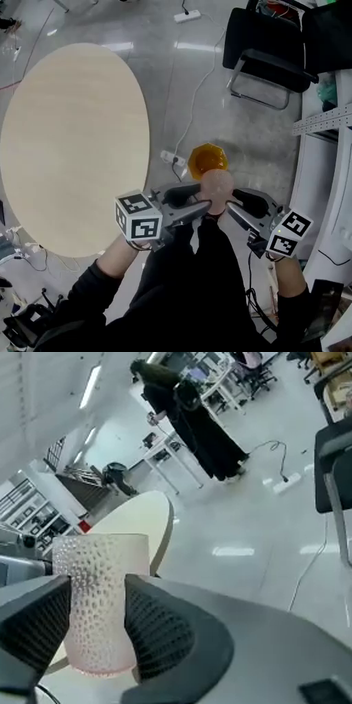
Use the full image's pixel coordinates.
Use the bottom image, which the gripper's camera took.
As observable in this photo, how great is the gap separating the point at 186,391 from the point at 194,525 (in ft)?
4.37

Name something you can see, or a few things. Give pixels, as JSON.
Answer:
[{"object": "cup", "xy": [99, 603]}]

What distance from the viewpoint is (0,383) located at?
1.15 meters

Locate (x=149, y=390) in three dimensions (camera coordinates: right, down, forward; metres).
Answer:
(-0.163, -1.344, 1.515)

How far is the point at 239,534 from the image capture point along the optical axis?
1.50 metres

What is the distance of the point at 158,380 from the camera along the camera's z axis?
1.46 metres

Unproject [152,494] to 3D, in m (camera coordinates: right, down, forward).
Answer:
(-0.105, -0.160, 0.874)

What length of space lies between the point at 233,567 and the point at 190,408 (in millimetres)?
1415

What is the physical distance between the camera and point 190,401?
1.57m

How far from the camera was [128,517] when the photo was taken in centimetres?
86.2

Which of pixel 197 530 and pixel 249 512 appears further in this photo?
pixel 197 530

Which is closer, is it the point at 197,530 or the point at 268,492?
the point at 268,492

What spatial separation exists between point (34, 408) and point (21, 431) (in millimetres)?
789

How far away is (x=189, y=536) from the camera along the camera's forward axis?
1.92 metres

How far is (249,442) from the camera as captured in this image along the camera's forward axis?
2.46 m

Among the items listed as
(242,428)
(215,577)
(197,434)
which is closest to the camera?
(215,577)

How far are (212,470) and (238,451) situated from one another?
0.35m

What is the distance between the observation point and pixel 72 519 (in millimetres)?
3993
